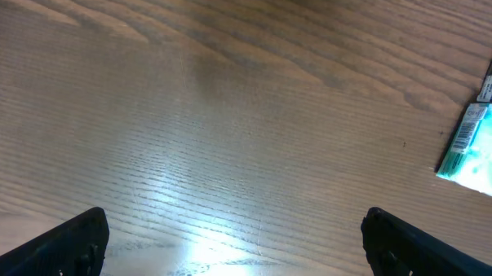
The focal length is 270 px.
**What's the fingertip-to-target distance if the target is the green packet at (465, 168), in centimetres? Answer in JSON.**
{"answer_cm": 25.0}

